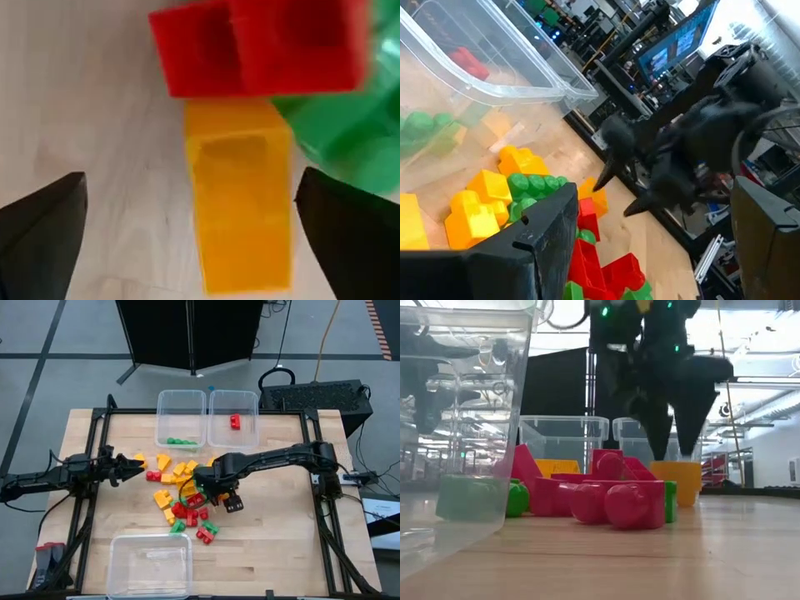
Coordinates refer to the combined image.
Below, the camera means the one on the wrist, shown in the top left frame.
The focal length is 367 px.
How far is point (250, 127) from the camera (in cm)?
10.1
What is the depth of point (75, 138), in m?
0.168
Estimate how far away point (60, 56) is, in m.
0.154
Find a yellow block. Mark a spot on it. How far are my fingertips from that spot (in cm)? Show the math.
Where the fingertips would meet: at (192, 187), depth ≈ 10.9 cm
Yellow block: at (238, 191), depth ≈ 10.6 cm
Forward = object depth - fingertip depth = 10.6 - 10.9 = -0.3 cm
Right of the fingertips ≈ 1.3 cm
Down from the fingertips ≈ 0.1 cm
Total distance = √(forward² + right² + down²) = √((-0.3)² + 1.3² + 0.1²) = 1.3 cm
